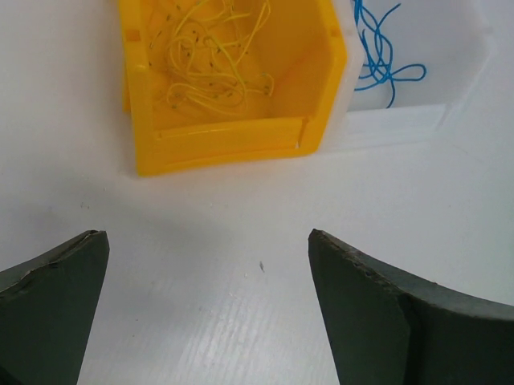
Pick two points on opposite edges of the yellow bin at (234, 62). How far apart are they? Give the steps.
True size ≈ 12.0 cm
Edges: (125, 88), (341, 75)
Apparent size = sqrt((341 - 125)^2 + (88 - 75)^2) = 216 px
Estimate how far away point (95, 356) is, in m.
0.200
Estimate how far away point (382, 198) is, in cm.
27.3
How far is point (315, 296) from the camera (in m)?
0.242
